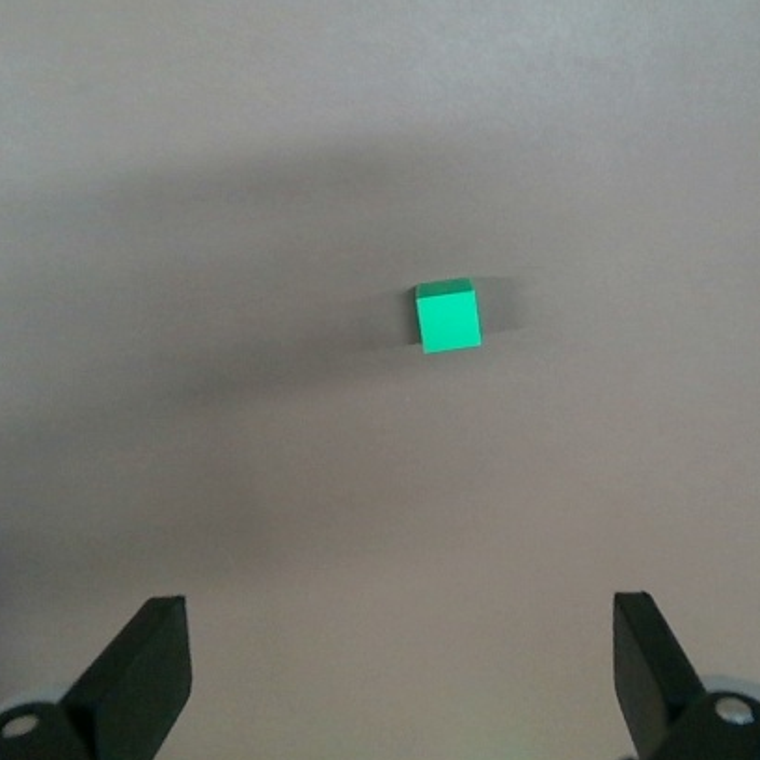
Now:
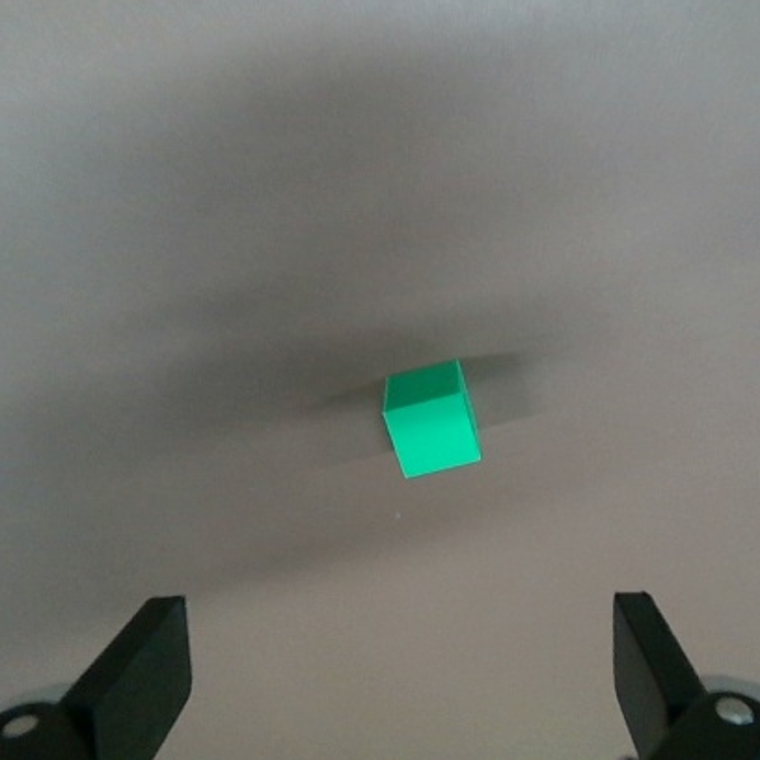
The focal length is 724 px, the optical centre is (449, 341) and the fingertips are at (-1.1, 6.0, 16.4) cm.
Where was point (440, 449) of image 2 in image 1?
[454, 330]
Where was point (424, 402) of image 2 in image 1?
[444, 295]
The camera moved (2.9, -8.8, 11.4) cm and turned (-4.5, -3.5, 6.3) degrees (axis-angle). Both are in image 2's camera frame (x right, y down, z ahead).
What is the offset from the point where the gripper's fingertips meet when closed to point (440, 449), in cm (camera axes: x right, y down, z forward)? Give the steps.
Same point in image 1: (454, 330)
Lens distortion: small
With the camera's turn undone = (454, 330) rotated by (4.5, 3.5, -6.3) degrees = (494, 270)
Shift in y = 270 - 449 = -179 px
Pixels from centre = 270 - 341 = -71 px
Depth = (focal length · move down - pixels from centre · move ahead) / shift = (724 · (-8.8) - (-71) · 11.4) / (-179) = (-6371.2 - (-809.4)) / (-179) = -5561.8 / (-179) = 31.1 cm
Right of the camera = (x - centre x) · depth / focal length = (440 - 449) · 31.1 / 724 = -0.4 cm
Down from the camera = (y - centre y) · depth / focal length = (449 - 341) · 31.1 / 724 = 4.6 cm
From the fingertips = (right, down, depth) - fingertips = (-0.4, 4.6, 31.1) - (-1.1, 6.0, 16.4) = (0.7, -1.4, 14.7) cm
Would closing now pinch that exact spot? no
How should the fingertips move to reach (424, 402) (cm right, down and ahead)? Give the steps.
Same point in image 1: (444, 295)
Lens distortion: small
With the camera's turn undone = (444, 295) rotated by (4.5, 3.5, -6.3) degrees = (480, 236)
Shift in y = 236 - 402 = -166 px
Pixels from centre = 236 - 341 = -105 px
Depth = (focal length · move down - pixels from centre · move ahead) / shift = (724 · (-8.8) - (-105) · 11.4) / (-166) = (-6371.2 - (-1197)) / (-166) = -5174.2 / (-166) = 31.2 cm
Right of the camera = (x - centre x) · depth / focal length = (424 - 449) · 31.2 / 724 = -1.1 cm
Down from the camera = (y - centre y) · depth / focal length = (402 - 341) · 31.2 / 724 = 2.6 cm
From the fingertips = (right, down, depth) - fingertips = (-1.1, 2.6, 31.2) - (-1.1, 6.0, 16.4) = (0.0, -3.4, 14.8) cm
Would closing now pinch that exact spot? no
